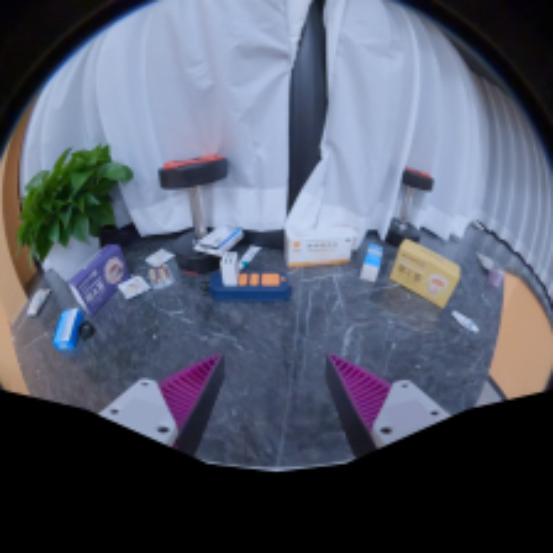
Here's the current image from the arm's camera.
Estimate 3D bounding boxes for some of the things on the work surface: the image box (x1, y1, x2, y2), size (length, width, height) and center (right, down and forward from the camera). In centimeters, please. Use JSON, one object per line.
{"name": "blue power strip", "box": [210, 272, 291, 301], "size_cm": [16.6, 5.1, 3.1], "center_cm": [-5.6, 2.6, 44.6]}

